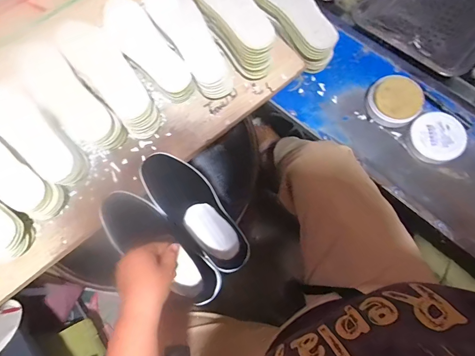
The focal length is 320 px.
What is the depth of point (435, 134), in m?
0.632
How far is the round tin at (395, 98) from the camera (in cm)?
66.4
